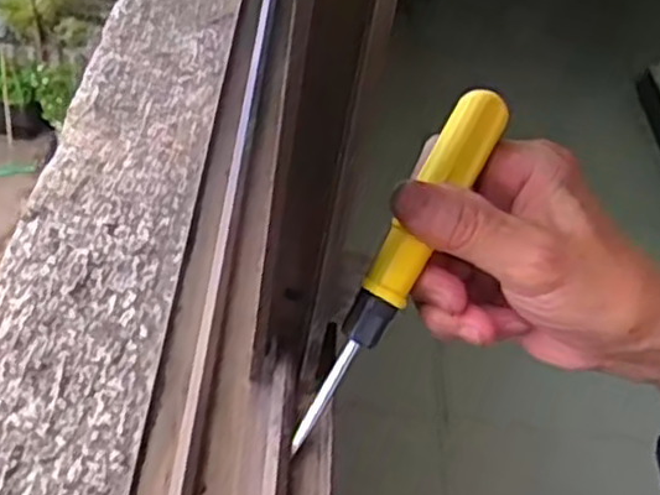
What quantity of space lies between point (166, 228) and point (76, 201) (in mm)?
52

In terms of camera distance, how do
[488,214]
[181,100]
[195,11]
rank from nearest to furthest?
1. [488,214]
2. [181,100]
3. [195,11]

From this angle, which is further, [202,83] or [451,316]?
[202,83]

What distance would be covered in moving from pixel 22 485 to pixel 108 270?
11.3 cm

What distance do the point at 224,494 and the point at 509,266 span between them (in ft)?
0.45

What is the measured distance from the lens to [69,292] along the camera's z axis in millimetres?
386

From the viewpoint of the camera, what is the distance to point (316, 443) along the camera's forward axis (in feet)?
1.08

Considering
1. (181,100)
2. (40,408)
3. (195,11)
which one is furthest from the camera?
(195,11)

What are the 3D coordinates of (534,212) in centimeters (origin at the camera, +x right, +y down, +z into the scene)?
(7.5, -1.3, 31.3)

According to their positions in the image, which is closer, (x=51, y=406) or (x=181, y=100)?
(x=51, y=406)

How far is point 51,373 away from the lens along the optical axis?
35.7 centimetres

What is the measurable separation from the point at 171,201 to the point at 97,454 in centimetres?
14.9

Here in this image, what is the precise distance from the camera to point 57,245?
40.5 cm

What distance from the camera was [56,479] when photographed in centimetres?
32.5

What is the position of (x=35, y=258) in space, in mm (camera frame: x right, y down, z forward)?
(-144, 5, 400)

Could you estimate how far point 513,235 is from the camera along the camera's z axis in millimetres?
304

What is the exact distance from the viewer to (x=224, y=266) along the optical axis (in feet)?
1.21

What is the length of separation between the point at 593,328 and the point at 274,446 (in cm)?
12.3

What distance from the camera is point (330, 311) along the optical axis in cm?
34.0

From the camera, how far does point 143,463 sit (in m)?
0.33

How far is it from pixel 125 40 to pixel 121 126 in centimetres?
9.2

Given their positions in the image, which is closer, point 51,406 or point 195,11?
point 51,406

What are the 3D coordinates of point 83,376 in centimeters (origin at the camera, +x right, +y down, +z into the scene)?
(-10.7, 5.6, 35.8)
